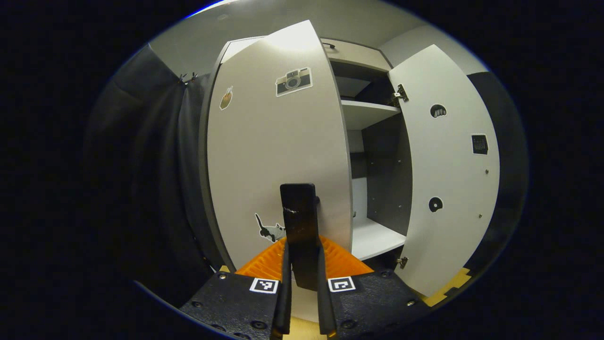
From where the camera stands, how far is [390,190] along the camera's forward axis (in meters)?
0.191

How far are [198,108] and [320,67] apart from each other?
1.044ft

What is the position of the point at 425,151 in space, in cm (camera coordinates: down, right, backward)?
(-2.5, 12.9, -11.7)

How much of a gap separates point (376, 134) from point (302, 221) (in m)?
0.192

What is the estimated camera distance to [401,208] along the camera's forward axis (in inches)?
6.49

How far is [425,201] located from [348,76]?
0.208m

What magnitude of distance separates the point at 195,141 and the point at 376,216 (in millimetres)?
408

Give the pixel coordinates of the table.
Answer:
(448, 288)

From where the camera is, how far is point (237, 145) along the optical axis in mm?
143

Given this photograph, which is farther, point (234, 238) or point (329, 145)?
point (234, 238)

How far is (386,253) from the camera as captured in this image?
180 mm

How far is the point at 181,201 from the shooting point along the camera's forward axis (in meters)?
0.254

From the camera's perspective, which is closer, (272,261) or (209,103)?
(272,261)

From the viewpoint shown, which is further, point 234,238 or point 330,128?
point 234,238

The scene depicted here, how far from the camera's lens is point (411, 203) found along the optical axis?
145 millimetres

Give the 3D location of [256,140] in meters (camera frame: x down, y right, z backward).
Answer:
(-0.034, -0.043, -0.136)

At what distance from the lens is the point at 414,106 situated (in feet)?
0.381

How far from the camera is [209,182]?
0.503 ft
